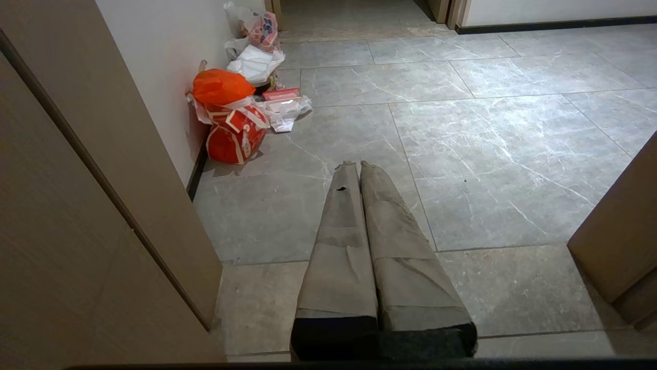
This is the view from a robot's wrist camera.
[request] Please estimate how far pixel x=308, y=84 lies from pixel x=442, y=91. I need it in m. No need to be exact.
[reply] Approx. 0.7 m.
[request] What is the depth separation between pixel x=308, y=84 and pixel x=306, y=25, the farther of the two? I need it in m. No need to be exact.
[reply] Approx. 0.6 m.
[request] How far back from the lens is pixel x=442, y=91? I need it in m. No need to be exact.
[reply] Approx. 1.6 m.
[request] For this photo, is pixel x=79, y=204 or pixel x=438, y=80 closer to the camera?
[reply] Pixel x=79, y=204.
